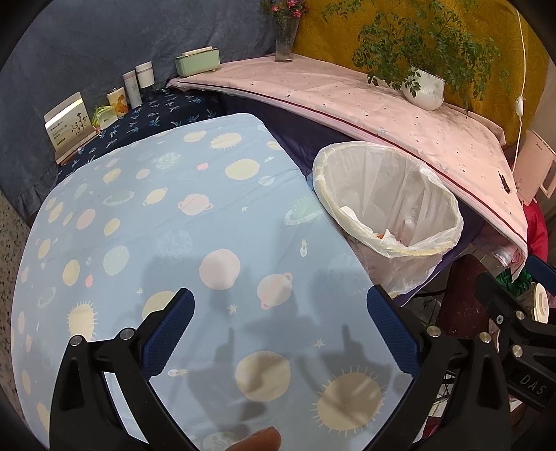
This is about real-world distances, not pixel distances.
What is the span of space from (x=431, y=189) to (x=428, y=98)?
0.45 meters

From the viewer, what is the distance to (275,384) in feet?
0.49

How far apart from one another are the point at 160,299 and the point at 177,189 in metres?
0.17

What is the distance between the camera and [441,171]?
30.5 centimetres

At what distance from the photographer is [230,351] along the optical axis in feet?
0.55

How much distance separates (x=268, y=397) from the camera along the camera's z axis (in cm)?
14.2

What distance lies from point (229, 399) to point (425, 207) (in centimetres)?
41.6

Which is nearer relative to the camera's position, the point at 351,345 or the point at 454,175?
the point at 351,345

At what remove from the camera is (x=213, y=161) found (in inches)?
13.52

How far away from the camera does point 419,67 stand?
18.90 inches

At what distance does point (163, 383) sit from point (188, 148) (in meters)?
0.39

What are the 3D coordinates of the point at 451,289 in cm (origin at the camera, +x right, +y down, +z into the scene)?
(53.6, 20.1, 48.0)

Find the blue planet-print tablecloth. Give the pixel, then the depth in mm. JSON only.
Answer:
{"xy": [139, 215], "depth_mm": 269}

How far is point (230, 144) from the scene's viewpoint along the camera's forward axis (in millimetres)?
374

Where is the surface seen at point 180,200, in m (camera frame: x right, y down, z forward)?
(-0.142, -0.036, 0.286)

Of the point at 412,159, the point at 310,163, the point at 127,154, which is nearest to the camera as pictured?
the point at 412,159

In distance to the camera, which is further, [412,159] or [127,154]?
[127,154]

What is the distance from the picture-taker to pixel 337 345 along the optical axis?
171 mm
